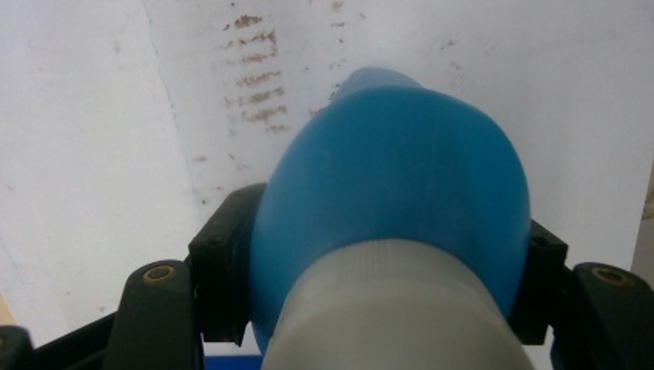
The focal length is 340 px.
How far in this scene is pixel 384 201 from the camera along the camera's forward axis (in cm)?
6.7

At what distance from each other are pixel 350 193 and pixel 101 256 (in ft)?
0.92

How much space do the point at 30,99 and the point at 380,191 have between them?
10.96 inches

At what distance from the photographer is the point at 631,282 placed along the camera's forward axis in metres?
0.07

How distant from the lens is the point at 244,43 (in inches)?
8.21

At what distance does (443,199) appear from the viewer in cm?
6.8

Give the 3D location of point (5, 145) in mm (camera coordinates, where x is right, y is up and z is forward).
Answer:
(-236, 29, 244)

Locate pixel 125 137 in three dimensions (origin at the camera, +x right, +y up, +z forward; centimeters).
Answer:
(-14.2, 3.4, 23.4)

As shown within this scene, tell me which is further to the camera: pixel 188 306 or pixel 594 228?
pixel 594 228

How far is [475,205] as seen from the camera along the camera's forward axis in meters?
0.07

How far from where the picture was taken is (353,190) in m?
0.07

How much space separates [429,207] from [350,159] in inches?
0.73

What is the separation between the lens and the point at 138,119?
0.752 ft

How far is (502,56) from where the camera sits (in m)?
0.20

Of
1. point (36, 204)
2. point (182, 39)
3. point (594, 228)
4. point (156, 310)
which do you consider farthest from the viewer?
point (36, 204)

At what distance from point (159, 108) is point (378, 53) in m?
0.15

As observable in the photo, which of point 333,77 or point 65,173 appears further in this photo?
point 65,173

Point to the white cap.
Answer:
(392, 316)
